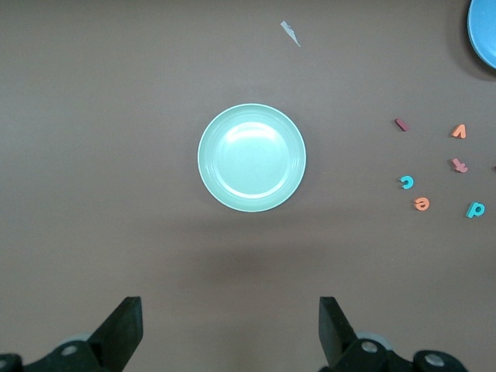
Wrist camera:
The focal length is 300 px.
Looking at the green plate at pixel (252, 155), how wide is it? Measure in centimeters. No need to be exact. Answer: Around 20 cm, I'd say.
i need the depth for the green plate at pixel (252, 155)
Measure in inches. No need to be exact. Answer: 22 in, roughly.
